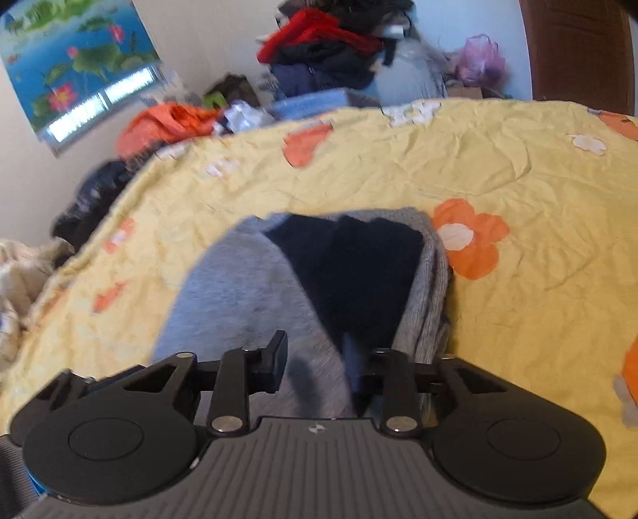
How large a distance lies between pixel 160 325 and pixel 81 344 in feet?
0.542

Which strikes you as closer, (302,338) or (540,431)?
(540,431)

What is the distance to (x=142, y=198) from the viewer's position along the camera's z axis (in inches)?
22.83

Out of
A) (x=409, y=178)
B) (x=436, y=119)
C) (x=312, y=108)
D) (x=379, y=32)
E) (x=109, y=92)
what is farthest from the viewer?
(x=109, y=92)

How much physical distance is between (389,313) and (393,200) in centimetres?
16.4

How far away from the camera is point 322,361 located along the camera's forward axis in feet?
0.514

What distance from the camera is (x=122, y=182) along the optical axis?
2.188ft

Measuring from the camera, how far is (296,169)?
1.342 feet

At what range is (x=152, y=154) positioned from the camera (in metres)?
0.716

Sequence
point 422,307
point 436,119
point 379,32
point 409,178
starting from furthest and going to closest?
1. point 379,32
2. point 436,119
3. point 409,178
4. point 422,307

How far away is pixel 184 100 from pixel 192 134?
1.502 meters

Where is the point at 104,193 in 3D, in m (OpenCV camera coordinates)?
(-0.552, -0.195, 0.619)

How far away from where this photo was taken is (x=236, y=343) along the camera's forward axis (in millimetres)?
180

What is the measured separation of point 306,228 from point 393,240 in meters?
0.079

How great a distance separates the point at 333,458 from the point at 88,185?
1.159 meters

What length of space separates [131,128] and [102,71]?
56.57 inches

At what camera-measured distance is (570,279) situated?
157 mm

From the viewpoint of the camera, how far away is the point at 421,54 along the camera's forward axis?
123.7 cm

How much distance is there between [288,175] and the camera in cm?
40.5

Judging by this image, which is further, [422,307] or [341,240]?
[341,240]

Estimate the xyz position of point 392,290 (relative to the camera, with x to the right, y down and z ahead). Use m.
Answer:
(0.046, 0.014, 0.173)

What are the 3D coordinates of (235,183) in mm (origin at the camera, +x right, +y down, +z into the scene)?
(-126, -133, 445)

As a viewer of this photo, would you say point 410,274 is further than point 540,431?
Yes
